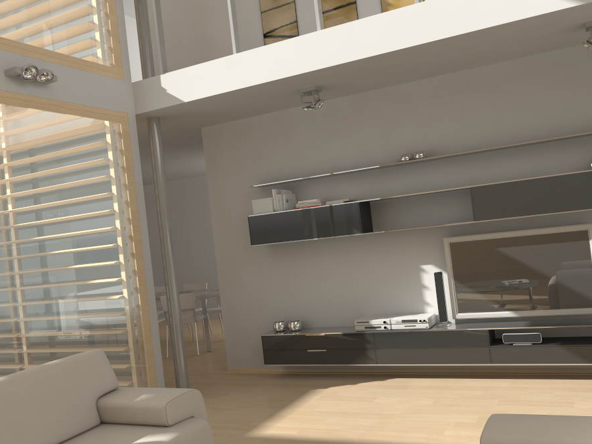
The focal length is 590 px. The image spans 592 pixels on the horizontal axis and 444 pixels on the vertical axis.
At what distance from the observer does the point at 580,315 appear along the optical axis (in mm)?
4854

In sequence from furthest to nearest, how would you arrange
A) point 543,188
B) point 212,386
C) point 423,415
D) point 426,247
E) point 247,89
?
1. point 212,386
2. point 426,247
3. point 247,89
4. point 543,188
5. point 423,415

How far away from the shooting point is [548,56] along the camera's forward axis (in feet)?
16.0

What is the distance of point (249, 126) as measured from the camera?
20.4 ft

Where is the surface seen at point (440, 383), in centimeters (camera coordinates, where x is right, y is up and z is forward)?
(124, -140, 506)

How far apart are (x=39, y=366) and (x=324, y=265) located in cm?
306

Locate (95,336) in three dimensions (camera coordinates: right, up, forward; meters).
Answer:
(-1.62, -0.93, 4.80)

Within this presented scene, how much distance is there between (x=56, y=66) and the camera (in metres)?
4.73

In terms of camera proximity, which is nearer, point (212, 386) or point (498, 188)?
point (498, 188)

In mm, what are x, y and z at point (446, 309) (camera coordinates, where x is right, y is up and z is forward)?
(1348, -782, 5238)

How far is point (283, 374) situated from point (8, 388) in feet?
10.8

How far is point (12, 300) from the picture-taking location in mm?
4170

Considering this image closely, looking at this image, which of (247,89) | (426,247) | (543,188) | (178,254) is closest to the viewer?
(543,188)

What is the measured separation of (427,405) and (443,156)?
2094 mm

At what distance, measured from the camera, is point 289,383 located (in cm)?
569

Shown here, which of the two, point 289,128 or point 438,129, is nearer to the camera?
point 438,129

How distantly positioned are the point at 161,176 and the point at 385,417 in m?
3.01

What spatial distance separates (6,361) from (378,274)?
322 cm

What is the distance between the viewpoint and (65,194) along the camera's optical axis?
468cm

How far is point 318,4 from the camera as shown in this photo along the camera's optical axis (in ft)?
15.4

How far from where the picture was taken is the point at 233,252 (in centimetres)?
637

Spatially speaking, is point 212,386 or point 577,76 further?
point 212,386

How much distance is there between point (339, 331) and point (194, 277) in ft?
20.3
